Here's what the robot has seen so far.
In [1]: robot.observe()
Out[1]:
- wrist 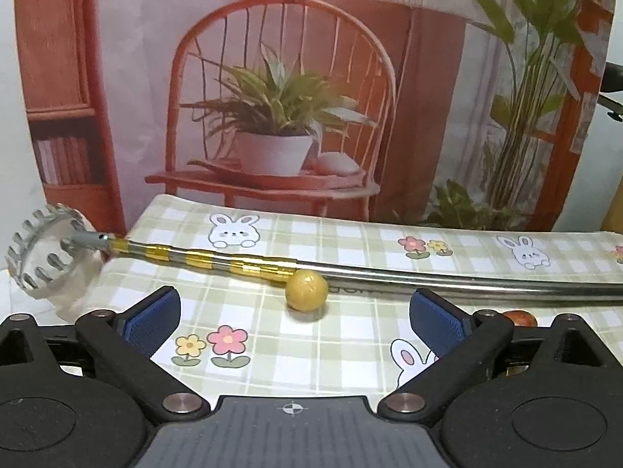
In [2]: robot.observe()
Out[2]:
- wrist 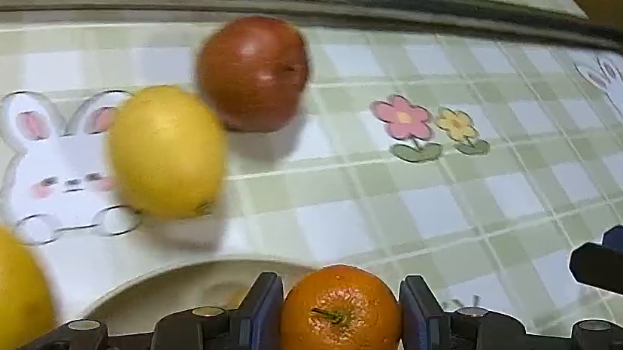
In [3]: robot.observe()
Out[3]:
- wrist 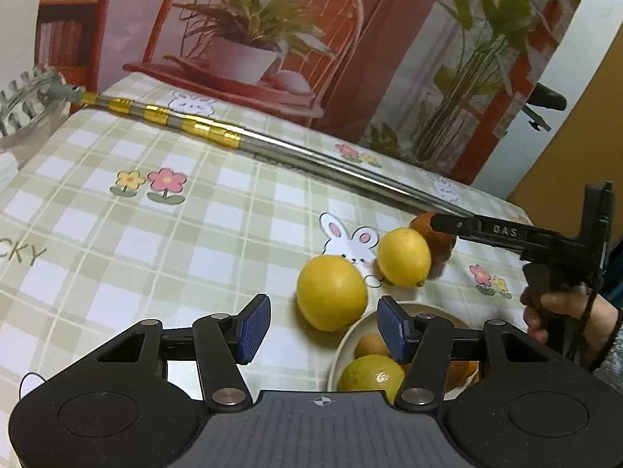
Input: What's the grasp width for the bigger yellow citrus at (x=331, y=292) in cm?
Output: 5.3 cm
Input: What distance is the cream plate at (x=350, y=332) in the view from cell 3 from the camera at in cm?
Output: 21.9 cm
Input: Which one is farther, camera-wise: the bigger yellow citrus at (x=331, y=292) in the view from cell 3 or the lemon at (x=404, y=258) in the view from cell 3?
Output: the lemon
